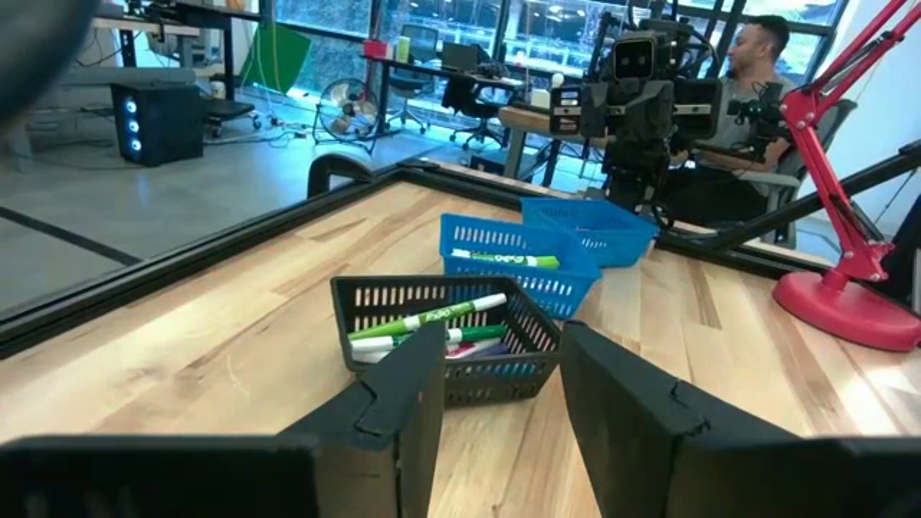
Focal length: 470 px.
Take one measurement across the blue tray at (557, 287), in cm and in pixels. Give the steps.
Actual span ≈ 17.0 cm
Edges: (442, 227), (590, 287)
Apparent span = √((590 - 442)² + (287 - 227)²) = 160 px
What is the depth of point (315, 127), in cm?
452.9
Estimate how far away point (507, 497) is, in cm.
26.7
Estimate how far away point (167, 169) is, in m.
3.140
